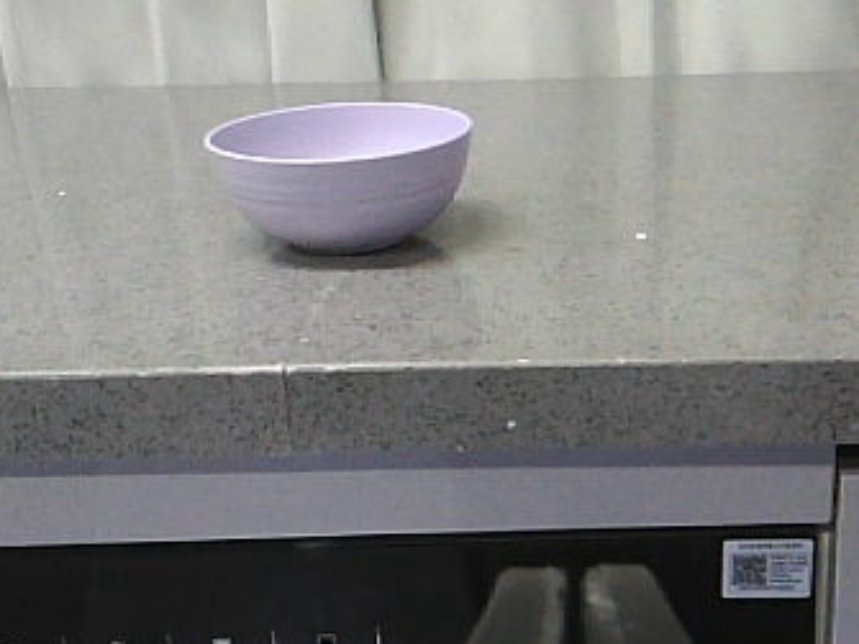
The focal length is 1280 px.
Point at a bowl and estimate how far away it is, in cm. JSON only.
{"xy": [332, 178], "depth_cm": 59.1}
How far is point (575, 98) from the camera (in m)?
1.019
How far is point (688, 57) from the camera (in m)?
1.110
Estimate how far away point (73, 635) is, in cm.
57.8
